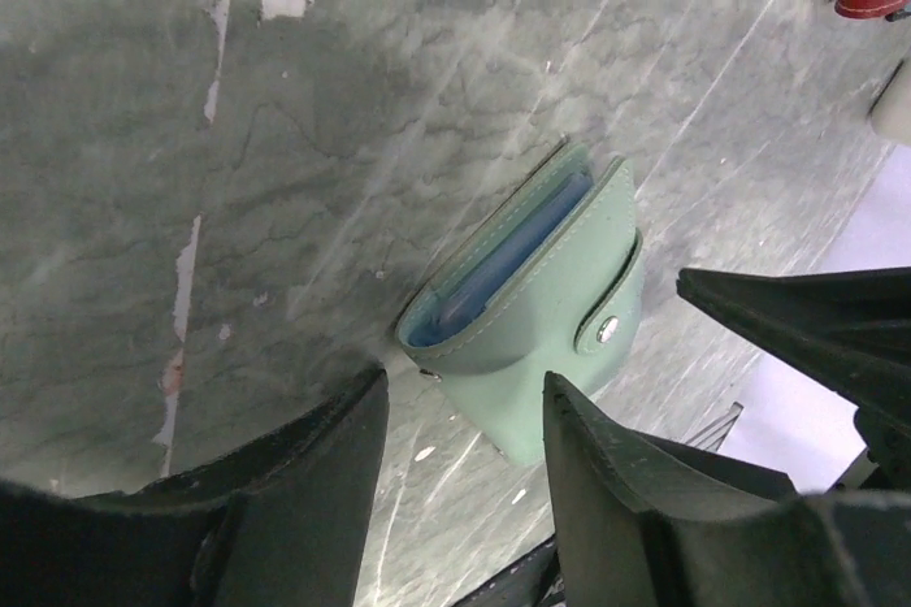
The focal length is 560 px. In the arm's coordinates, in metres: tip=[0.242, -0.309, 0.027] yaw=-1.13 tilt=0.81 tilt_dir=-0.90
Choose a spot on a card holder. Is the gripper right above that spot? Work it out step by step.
Card holder: pixel (521, 311)
Spot straight below the gripper: (455, 376)
Gap right in the image ≈ 0.020 m
Gap up in the image ≈ 0.013 m
Image right, in the arm's axes = (cos(yaw), sin(yaw)) = (cos(-1.13), sin(-1.13)) = (0.427, -0.904)
Image up, in the arm's axes = (-sin(yaw), cos(yaw)) = (0.904, 0.427)
Move = gap right × image right + gap up × image up = 0.020 × (0.427, -0.904) + 0.013 × (0.904, 0.427) = (0.020, -0.013) m
Target = tip + move = (0.242, -0.309) + (0.020, -0.013) = (0.262, -0.322) m
Length of the move = √(0.020² + (-0.013)²) = 0.024 m
Lined up (within 0.02 m)? 0.024 ≥ 0.02, so no
